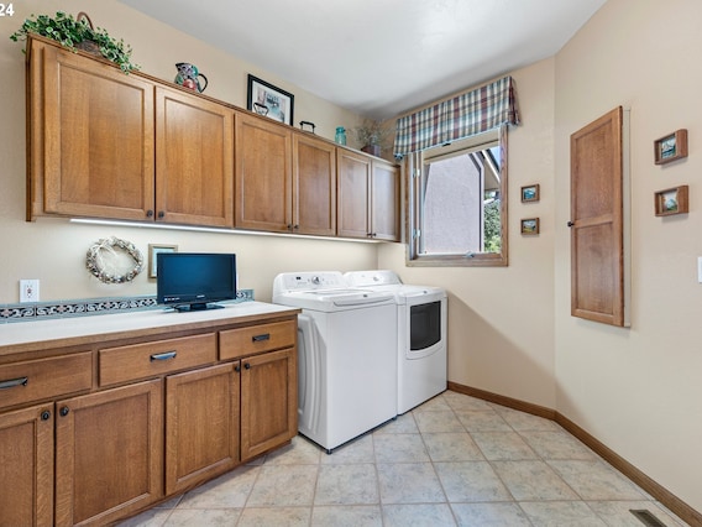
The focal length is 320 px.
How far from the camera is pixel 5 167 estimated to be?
5.23 feet

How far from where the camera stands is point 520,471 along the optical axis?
5.97ft

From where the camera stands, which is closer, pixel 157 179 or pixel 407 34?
pixel 157 179

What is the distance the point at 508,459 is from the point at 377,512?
3.04 ft

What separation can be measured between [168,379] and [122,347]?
0.25 meters

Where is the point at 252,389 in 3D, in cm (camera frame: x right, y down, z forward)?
(-56, 71, 183)

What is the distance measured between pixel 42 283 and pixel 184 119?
45.3 inches

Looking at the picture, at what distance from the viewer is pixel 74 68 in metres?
1.53

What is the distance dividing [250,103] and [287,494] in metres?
2.60

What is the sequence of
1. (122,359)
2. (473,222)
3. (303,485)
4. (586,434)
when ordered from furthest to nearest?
(473,222) > (586,434) > (303,485) > (122,359)

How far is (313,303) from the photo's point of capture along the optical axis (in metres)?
2.09

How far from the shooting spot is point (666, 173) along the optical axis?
5.11 ft

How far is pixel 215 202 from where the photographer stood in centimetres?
202

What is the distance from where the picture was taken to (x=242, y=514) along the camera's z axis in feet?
4.96

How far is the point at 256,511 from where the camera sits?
60.2 inches

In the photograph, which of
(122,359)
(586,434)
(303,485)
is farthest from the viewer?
(586,434)

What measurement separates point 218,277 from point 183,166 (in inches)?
27.6

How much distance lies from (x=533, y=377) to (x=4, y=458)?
9.86ft

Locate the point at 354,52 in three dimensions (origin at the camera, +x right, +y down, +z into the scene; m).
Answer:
(0.02, -1.55, 2.37)

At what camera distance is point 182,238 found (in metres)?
2.16

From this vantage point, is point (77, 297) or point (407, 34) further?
point (407, 34)

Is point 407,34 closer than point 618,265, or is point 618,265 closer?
point 618,265

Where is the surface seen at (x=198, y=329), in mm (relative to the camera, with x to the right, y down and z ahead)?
(-765, 332, 1620)
